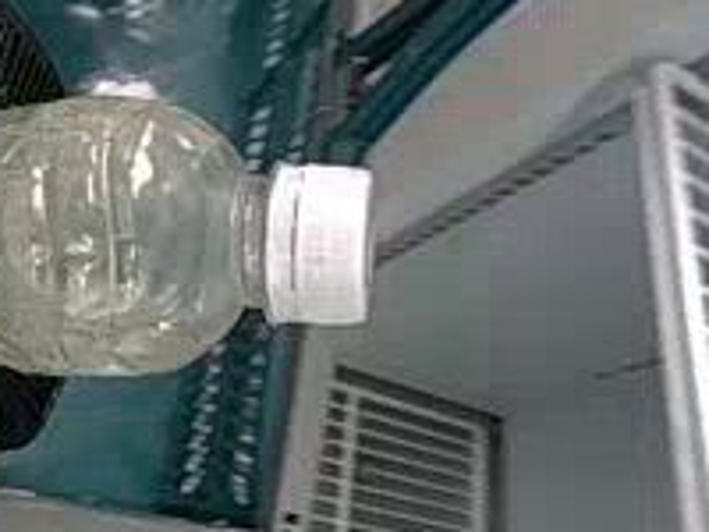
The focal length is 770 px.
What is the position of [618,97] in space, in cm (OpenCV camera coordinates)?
(12.5, -8.1, 36.9)

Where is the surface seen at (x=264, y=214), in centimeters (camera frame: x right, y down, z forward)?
(-1.6, -0.9, 13.8)

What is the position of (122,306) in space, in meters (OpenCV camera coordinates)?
(-0.041, 0.007, 0.134)

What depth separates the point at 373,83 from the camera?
239 mm

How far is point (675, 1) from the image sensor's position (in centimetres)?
31.8

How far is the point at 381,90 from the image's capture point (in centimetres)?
22.8

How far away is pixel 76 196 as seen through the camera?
0.425ft

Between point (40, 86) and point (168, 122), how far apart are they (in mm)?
41

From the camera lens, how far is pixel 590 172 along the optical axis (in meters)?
0.43

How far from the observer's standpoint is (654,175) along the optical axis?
31.3 cm

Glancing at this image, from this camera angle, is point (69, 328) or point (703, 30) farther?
point (703, 30)

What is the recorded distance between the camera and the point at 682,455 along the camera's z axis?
0.26 metres

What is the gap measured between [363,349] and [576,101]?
0.37 meters

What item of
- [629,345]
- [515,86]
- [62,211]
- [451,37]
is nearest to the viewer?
[62,211]

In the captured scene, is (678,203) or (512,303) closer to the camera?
(678,203)

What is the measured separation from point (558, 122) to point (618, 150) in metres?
0.04

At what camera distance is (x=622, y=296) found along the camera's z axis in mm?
559

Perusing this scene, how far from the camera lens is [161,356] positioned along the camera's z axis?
0.469ft

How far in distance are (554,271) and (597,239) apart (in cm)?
5.1

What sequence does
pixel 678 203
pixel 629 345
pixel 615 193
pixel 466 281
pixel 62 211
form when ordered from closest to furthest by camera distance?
pixel 62 211 < pixel 678 203 < pixel 615 193 < pixel 466 281 < pixel 629 345

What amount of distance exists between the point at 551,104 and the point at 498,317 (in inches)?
10.39

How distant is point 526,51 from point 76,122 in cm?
27.3
